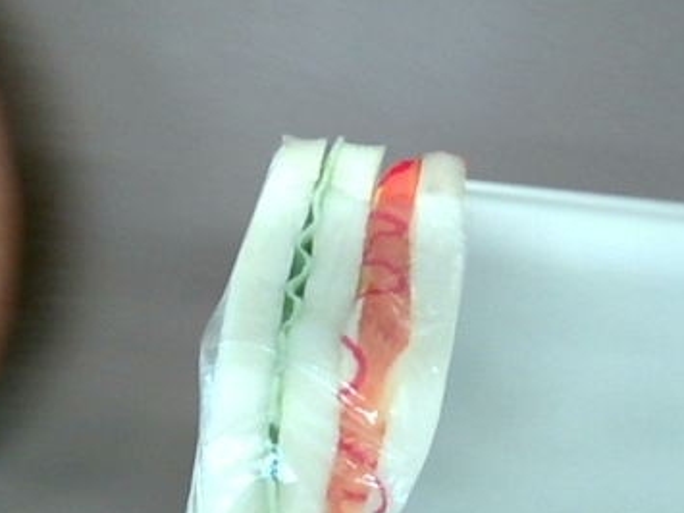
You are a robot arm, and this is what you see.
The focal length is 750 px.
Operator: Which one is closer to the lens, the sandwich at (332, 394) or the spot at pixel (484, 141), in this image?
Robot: The sandwich at (332, 394) is closest.
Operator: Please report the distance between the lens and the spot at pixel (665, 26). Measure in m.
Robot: I'd estimate 0.294 m.
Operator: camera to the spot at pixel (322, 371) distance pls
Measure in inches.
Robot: It's 6.2 in away.
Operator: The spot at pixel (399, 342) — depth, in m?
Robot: It's about 0.162 m away.
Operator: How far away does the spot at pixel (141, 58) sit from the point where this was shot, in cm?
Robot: Around 30.9 cm.
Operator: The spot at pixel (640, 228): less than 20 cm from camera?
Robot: no
